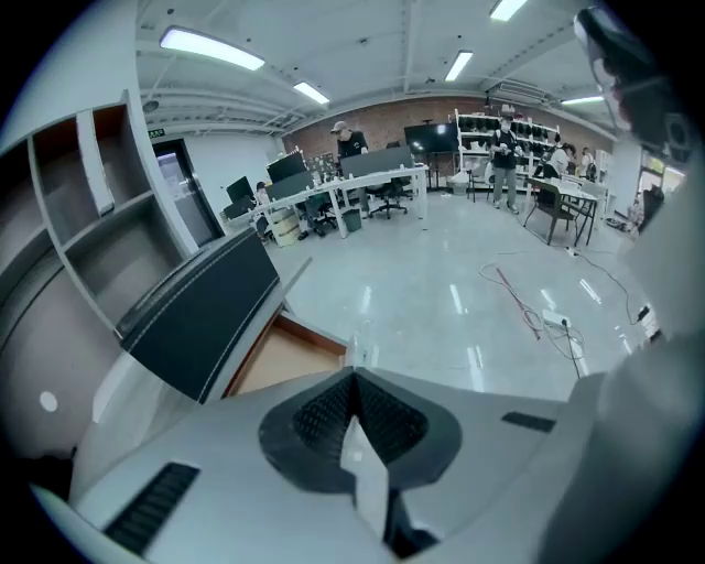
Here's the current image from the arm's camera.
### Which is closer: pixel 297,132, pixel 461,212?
Between pixel 297,132 and pixel 461,212, the lens is nearest to pixel 461,212.

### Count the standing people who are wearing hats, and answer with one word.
Two

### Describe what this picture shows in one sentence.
A wide fisheye view from a gripper shows an open drawer and empty shelves on the left, with people, desks, monitors and stocked shelving across a bright, shiny-floored room.

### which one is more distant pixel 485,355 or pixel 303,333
Of pixel 485,355 and pixel 303,333, the more remote from the camera is pixel 485,355.

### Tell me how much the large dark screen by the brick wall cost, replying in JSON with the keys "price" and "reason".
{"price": null, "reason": "The photo doesn't show what the screen cost."}

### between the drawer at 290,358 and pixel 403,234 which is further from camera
Of the drawer at 290,358 and pixel 403,234, the one with the larger depth is pixel 403,234.

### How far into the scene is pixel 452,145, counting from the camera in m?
Pixel 452,145 lies at roughly 2.9 m from the camera.

